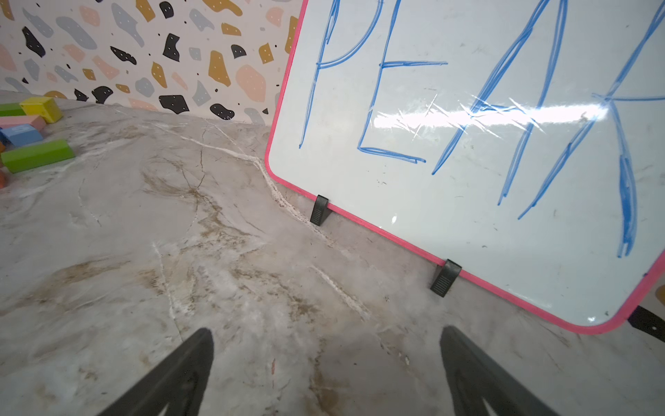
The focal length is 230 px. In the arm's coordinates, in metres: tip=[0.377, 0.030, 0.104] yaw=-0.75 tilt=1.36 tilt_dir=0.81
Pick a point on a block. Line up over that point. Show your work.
Block: at (61, 150)
Where the gripper would land: (318, 407)
Error right in the image ≈ -0.352 m
Error up in the image ≈ 0.237 m
Image right, in the arm's axes = (cos(yaw), sin(yaw)) = (cos(-0.75), sin(-0.75)) = (0.732, -0.682)
Image up, in the arm's axes = (-sin(yaw), cos(yaw)) = (0.682, 0.732)
Move = error right × image right + error up × image up = -0.352 × (0.732, -0.682) + 0.237 × (0.682, 0.732) = (-0.096, 0.414) m
Target = tip + move = (0.377, 0.030) + (-0.096, 0.414) = (0.281, 0.444) m
Distance to move = √((-0.096)² + 0.414²) = 0.425 m
Lined up before the move (within 0.02 m)? 0.425 ≥ 0.02, so no
